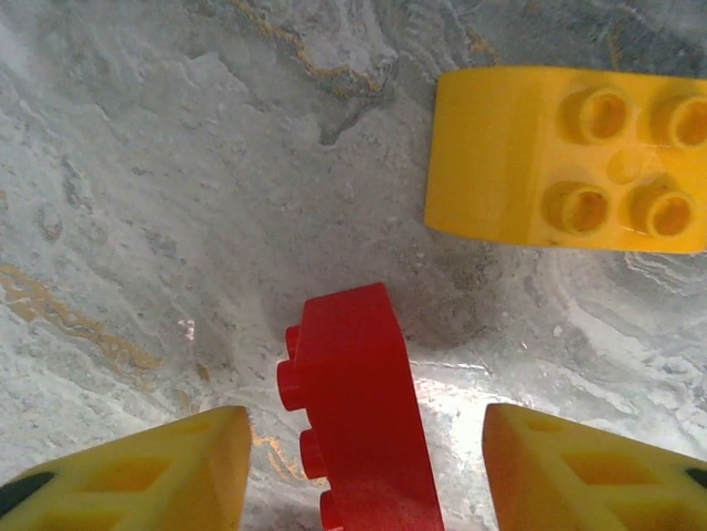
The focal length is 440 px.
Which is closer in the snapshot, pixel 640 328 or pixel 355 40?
pixel 355 40

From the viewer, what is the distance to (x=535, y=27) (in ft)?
0.291

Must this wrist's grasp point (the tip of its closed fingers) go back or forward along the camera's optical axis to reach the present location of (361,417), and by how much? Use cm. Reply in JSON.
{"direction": "back", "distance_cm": 1.7}

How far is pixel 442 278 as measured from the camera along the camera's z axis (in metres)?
0.103

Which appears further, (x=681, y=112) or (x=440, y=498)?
(x=440, y=498)

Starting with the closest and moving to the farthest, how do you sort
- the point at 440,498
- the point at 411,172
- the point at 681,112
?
the point at 681,112
the point at 411,172
the point at 440,498

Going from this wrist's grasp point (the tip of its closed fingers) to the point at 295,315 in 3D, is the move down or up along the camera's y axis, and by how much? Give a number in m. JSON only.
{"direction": "up", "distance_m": 0.023}

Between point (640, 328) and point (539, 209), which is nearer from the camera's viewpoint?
point (539, 209)

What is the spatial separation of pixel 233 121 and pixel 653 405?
0.423 feet

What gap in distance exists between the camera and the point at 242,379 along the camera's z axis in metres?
0.107

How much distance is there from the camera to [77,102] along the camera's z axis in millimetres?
87

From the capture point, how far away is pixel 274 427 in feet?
0.364

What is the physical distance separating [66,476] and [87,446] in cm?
5.5

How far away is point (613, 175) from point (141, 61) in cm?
9.3

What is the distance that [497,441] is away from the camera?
3.29 inches

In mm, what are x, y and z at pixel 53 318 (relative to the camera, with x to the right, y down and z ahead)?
(-71, 12, 100)

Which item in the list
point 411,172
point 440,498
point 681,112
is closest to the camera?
point 681,112

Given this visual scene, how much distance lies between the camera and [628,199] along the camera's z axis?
0.261 feet

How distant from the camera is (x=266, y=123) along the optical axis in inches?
3.58

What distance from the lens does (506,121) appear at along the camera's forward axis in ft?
0.256

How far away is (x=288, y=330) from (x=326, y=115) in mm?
46

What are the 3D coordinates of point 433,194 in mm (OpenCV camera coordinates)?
(16, -15, 93)

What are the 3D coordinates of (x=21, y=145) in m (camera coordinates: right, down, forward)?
(-0.070, -0.025, 0.089)

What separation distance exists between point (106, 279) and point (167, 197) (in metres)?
0.024

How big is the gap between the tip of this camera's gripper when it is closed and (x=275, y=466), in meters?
0.037

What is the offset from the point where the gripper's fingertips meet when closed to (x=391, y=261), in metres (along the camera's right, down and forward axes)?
(0.006, -0.036, 0.008)

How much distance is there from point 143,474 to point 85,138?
2.64 inches
